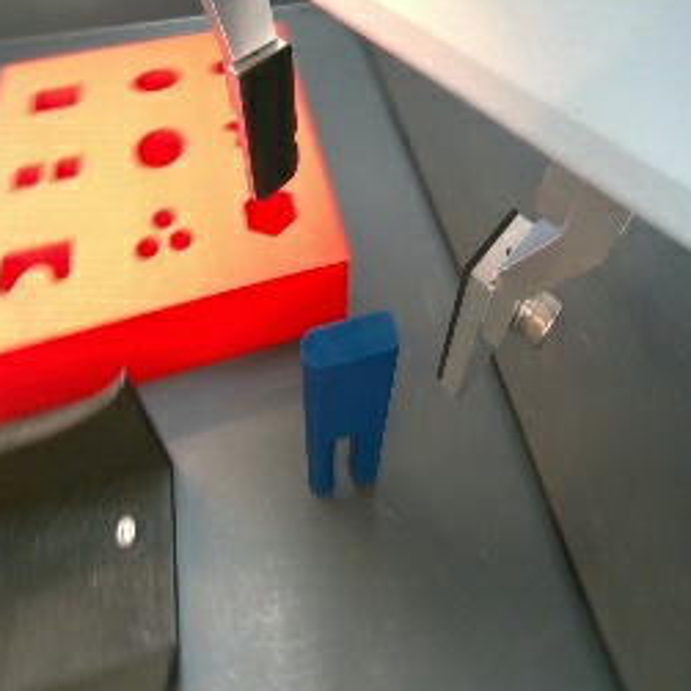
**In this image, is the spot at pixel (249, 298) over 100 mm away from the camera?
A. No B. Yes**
B.

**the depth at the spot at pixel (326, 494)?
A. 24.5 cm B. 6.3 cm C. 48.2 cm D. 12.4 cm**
A.

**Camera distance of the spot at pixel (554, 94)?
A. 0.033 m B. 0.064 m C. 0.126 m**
B.

